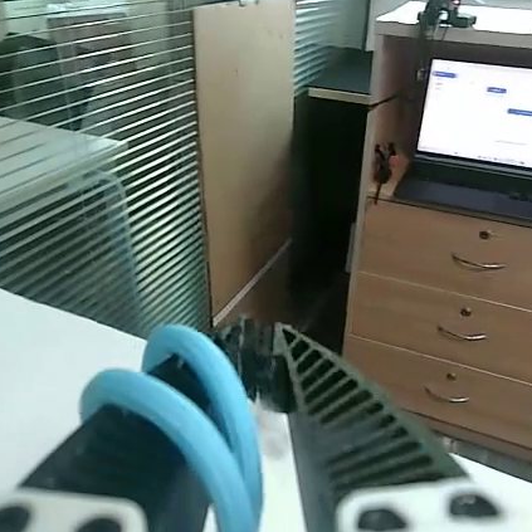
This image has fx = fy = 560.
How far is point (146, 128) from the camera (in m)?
1.007
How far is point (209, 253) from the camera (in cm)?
123.2
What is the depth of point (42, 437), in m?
0.471
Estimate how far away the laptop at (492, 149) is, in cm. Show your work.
Actual size ≈ 31.1 cm
Edge pixels: (482, 211), (506, 66)
Size in pixels = sqrt((506 - 482)^2 + (211 - 66)^2) = 147 px
Distance = focal length * actual size / size in pixels = 560 * 31.1 / 147 = 118.5 cm
